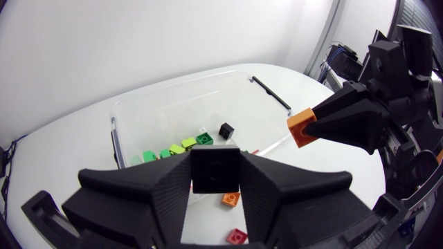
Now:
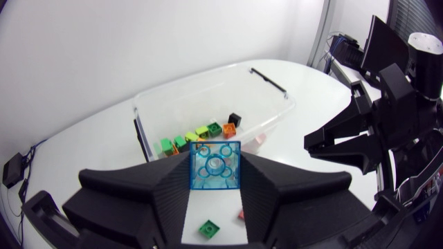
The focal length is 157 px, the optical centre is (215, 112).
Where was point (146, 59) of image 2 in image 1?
[134, 54]
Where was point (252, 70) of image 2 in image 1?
[253, 78]
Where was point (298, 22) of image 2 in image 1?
[299, 28]
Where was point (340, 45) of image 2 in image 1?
[338, 56]
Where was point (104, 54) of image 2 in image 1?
[88, 45]
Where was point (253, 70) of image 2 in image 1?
[254, 79]
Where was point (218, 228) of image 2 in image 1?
out of view
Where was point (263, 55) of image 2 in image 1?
[259, 59]
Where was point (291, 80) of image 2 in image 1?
[287, 89]
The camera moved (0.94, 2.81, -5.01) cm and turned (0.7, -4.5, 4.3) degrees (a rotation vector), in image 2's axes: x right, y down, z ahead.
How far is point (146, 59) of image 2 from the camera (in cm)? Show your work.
In image 1: (134, 54)
Lens distortion: too large to triangulate
Estimated depth ≈ 51.0 cm
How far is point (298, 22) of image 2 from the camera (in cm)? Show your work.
In image 1: (299, 28)
Lens distortion: too large to triangulate
Estimated depth ≈ 84.0 cm
